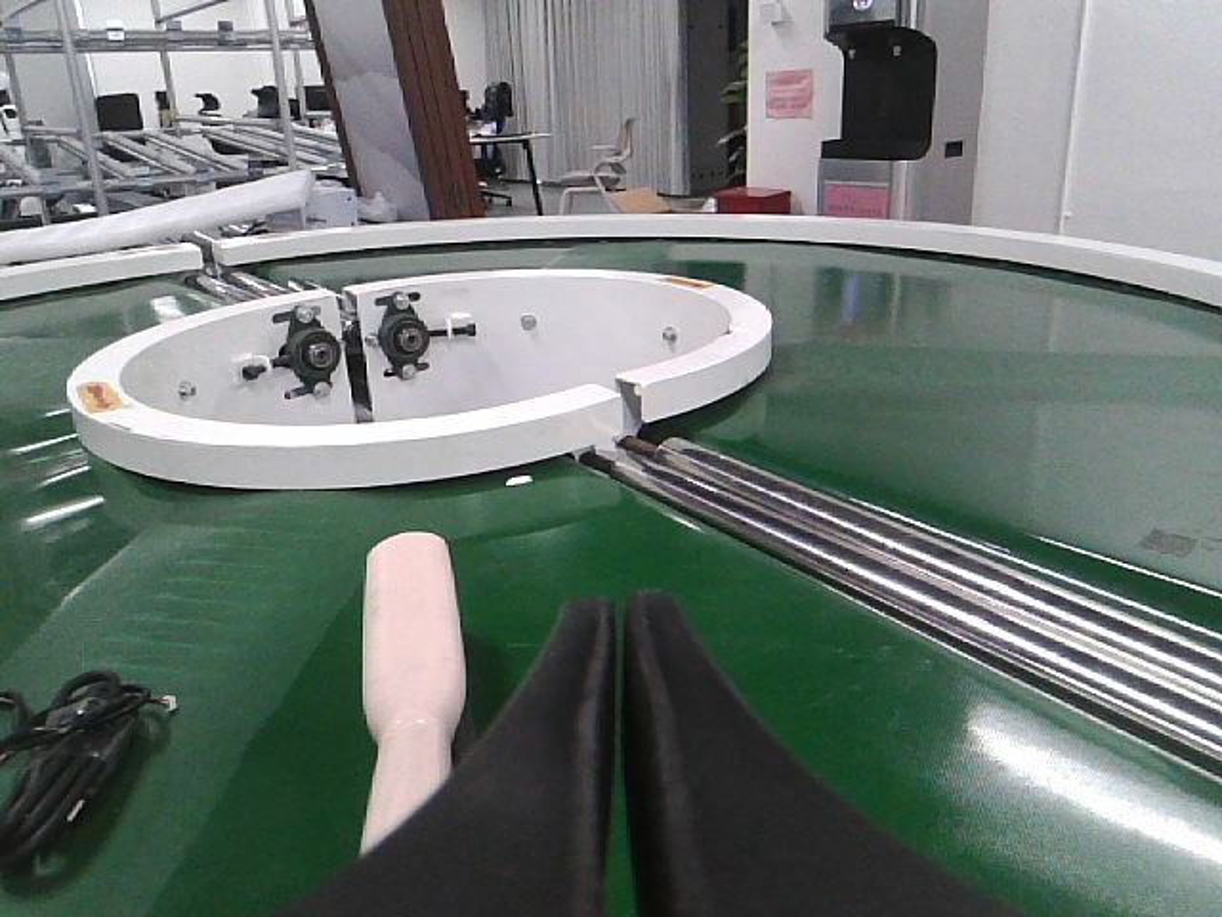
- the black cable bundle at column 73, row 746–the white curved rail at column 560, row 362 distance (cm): 83.6
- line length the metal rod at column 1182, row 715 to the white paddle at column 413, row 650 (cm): 31.0
